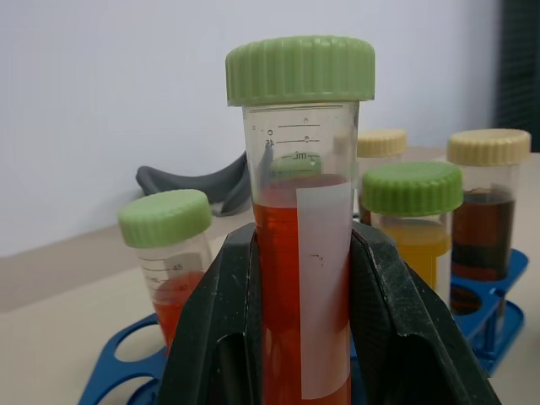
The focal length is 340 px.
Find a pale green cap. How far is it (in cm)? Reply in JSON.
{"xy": [160, 219], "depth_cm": 12.6}
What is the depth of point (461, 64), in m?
0.861
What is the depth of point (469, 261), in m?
0.178
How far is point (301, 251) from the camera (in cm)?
7.5
